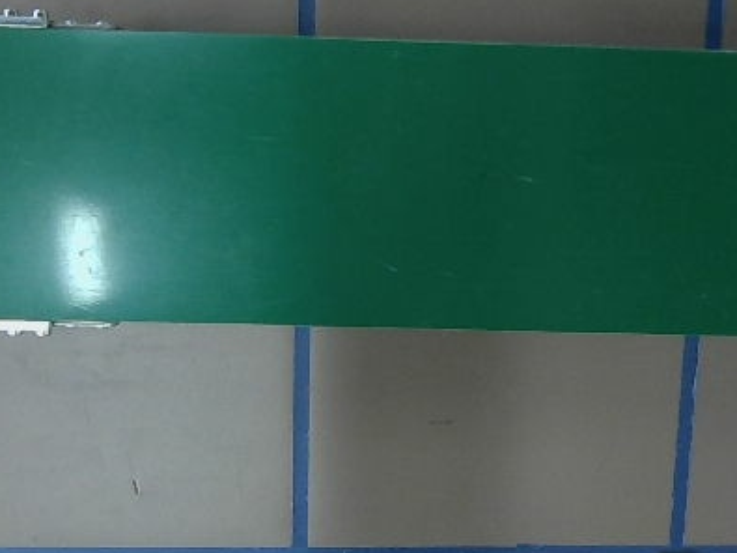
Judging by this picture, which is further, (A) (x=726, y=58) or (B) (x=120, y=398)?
(B) (x=120, y=398)

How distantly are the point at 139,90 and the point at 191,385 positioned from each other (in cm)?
18.8

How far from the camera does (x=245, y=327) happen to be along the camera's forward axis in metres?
0.523

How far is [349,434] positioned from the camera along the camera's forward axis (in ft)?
1.766

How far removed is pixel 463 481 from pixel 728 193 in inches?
9.10

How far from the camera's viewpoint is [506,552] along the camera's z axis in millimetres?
558

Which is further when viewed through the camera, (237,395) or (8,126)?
(237,395)

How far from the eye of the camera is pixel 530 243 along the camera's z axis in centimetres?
45.9

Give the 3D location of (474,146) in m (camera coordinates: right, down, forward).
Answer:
(0.055, -0.067, 0.450)

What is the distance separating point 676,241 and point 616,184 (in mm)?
45

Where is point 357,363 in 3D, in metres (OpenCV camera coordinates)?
(-0.007, 0.053, 0.532)

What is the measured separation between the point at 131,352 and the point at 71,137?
14.7cm

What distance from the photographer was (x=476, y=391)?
0.541m

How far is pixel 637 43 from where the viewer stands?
20.38 inches

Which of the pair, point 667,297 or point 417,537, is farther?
point 417,537

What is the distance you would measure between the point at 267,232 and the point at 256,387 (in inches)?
4.88

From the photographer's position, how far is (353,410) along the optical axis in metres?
0.536

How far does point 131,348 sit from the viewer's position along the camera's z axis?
20.46 inches

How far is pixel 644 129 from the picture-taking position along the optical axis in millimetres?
456

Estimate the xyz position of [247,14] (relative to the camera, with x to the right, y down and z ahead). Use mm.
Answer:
(-71, -153, 497)

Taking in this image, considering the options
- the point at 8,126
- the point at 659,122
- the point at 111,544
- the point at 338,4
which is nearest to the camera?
the point at 8,126

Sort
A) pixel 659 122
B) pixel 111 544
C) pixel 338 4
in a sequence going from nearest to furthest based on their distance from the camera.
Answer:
pixel 659 122 < pixel 338 4 < pixel 111 544

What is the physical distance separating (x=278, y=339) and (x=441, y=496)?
0.469 ft
